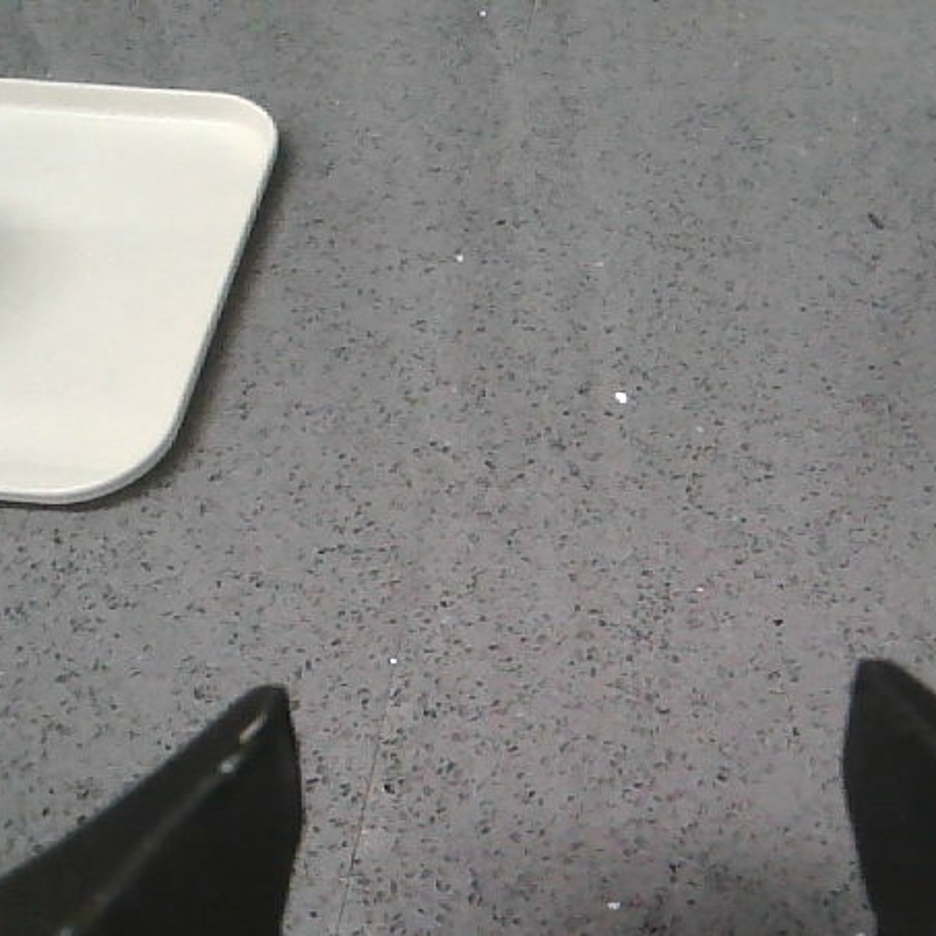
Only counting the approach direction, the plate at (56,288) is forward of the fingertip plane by 30.5 centimetres.
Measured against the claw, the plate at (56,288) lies left.
